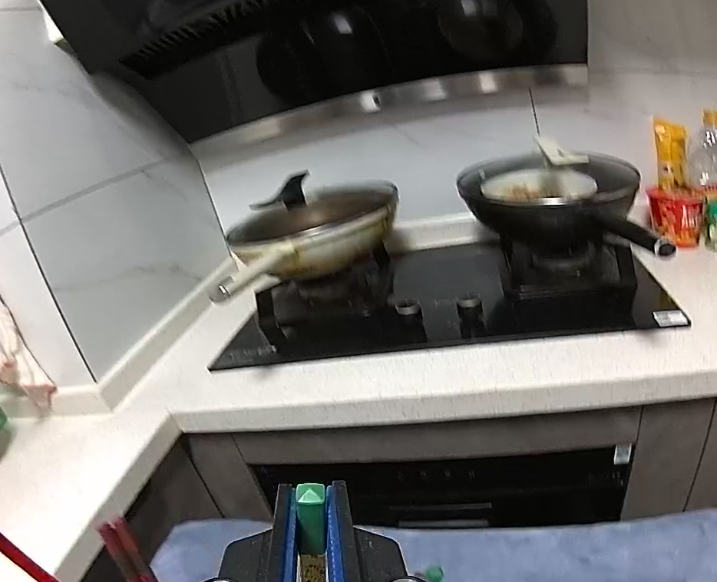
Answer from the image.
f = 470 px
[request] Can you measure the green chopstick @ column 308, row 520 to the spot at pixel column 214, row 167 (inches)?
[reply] 44.7 in
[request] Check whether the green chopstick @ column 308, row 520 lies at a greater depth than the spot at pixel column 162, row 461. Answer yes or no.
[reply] No
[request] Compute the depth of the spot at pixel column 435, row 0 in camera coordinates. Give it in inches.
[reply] 29.0 in
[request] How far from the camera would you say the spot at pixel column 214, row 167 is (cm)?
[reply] 111.9 cm
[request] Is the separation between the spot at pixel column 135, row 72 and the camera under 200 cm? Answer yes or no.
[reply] Yes
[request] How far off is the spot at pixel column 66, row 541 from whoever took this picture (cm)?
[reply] 43.0 cm
